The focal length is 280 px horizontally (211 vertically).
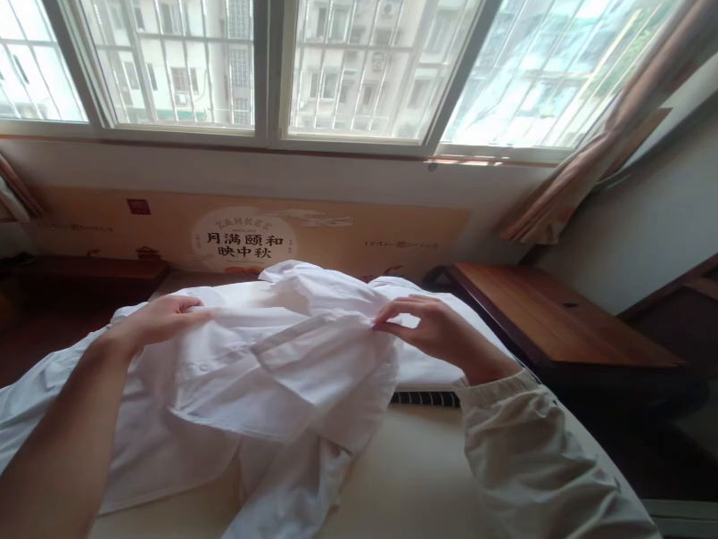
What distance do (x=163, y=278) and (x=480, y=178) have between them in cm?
166.7

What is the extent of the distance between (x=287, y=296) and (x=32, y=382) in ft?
1.536

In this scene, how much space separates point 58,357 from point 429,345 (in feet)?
1.842

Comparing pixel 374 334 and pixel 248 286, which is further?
pixel 248 286

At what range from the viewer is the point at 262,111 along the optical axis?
1087 mm

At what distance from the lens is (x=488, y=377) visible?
339 millimetres

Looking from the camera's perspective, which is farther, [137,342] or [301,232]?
[301,232]

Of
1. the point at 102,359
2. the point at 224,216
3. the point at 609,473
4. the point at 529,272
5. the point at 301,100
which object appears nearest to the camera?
the point at 102,359

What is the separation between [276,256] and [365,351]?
3.821 feet

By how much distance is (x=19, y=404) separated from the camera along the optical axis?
0.829 feet

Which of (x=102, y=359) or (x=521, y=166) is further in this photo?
(x=521, y=166)

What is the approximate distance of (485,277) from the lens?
1.417 metres

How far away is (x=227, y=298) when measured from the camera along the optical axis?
567mm

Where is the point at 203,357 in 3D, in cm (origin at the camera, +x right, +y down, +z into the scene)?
(-19.9, 15.1, 31.5)

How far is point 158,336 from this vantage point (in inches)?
11.14

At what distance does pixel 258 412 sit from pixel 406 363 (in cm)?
25.6

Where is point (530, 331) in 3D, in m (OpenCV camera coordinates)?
(0.547, 0.283, 1.117)

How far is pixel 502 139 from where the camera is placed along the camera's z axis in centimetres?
141.4

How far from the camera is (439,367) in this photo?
467mm

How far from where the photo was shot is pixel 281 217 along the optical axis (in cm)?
134.1

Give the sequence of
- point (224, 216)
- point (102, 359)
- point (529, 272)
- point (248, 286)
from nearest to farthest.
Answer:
point (102, 359)
point (248, 286)
point (224, 216)
point (529, 272)

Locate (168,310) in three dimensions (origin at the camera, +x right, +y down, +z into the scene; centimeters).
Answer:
(-24.8, 7.0, 31.7)

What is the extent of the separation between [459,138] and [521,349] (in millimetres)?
1097
